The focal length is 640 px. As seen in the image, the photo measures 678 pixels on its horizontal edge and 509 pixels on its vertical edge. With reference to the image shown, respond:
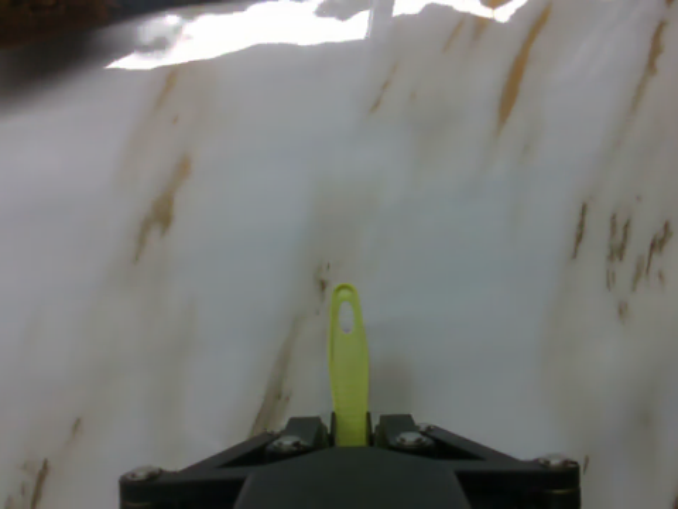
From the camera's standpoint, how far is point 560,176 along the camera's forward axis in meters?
0.301

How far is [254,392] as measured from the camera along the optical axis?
0.284 metres

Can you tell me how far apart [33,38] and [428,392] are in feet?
0.777

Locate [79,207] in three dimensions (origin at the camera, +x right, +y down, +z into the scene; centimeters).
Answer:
(-11.8, -2.2, 29.7)

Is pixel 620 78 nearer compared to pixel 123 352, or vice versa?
pixel 123 352

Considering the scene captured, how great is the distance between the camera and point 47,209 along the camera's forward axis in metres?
0.297

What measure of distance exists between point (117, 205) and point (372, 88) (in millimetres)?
131

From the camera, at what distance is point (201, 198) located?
0.298 metres

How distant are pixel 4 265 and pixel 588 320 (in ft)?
0.868

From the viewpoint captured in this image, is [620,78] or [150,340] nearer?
[150,340]

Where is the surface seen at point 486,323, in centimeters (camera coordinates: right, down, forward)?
(6.7, 3.1, 28.9)

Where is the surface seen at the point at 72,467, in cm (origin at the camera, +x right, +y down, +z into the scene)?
(-11.3, 9.1, 27.9)

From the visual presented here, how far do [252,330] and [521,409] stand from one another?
0.126 metres

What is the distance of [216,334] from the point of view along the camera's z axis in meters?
0.288

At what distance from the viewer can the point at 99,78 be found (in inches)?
12.09

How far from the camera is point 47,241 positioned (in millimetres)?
294

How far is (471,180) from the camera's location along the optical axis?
0.300 meters

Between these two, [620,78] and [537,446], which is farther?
[620,78]

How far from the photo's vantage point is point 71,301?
290 millimetres

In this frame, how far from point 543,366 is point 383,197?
10.6 cm

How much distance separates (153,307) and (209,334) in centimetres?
2.8
